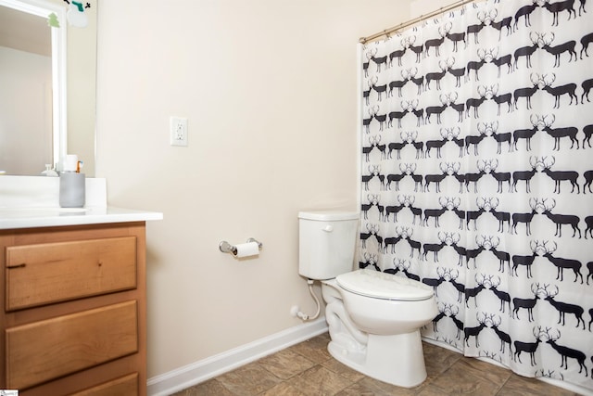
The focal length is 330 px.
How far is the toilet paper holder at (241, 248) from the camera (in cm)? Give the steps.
Endpoints: (219, 250), (262, 245)
Real span ≈ 21.5 cm
Apparent span = sqrt((262 - 219)^2 + (250 - 245)^2) = 43 px
Depth = focal length * real span / apparent span = 330 * 21.5 / 43 = 165.0 cm
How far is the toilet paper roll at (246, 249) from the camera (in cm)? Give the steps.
Endpoints: (235, 255), (259, 252)
Real span ≈ 12.5 cm
Apparent span = sqrt((259 - 235)^2 + (255 - 252)^2) = 24 px
Depth = focal length * real span / apparent span = 330 * 12.5 / 24 = 171.9 cm
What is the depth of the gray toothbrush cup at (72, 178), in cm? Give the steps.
Endpoints: (72, 154), (72, 208)
Real span ≈ 19.0 cm
Apparent span = 208 - 154 = 54 px
Depth = focal length * real span / apparent span = 330 * 19.0 / 54 = 116.1 cm
